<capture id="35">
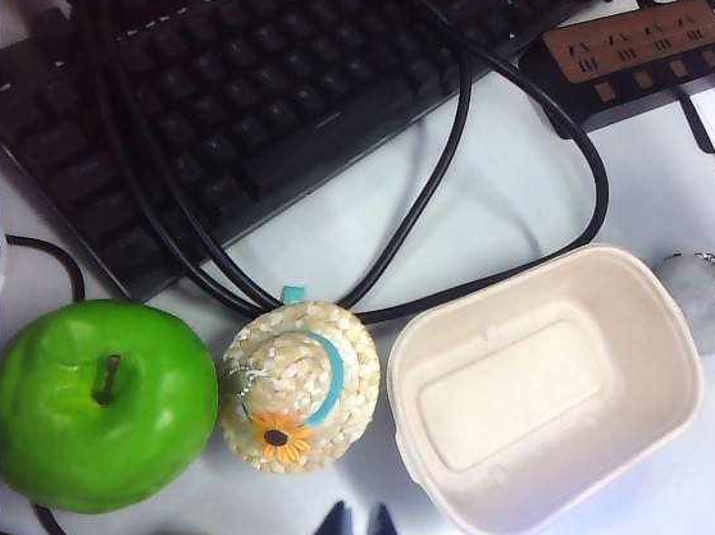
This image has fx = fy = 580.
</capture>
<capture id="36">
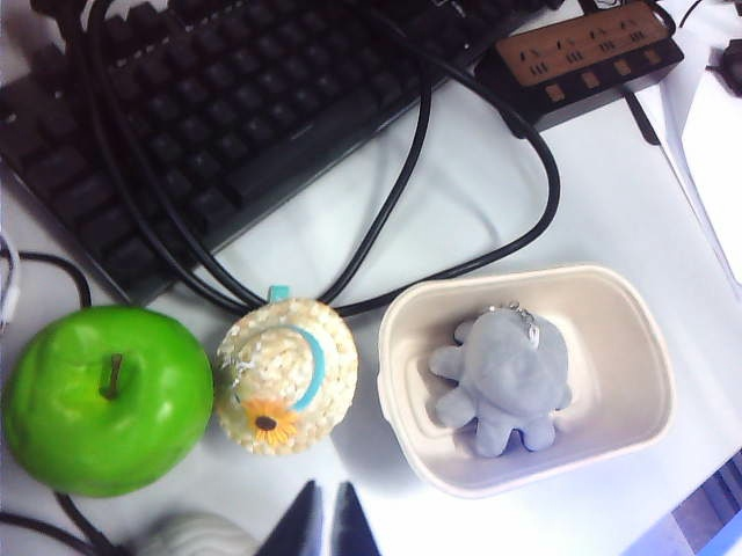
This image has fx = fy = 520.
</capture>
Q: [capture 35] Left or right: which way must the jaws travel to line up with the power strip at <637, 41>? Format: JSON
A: {"estimate": "right"}
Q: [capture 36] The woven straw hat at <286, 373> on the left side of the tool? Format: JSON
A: {"estimate": true}
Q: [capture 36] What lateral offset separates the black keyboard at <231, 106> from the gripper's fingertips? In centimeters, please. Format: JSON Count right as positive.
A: {"right_cm": -7.9}
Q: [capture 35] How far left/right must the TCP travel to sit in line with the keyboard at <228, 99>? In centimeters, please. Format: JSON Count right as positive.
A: {"right_cm": -8.8}
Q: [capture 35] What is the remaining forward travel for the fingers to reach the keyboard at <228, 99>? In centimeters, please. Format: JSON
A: {"estimate_cm": 23.6}
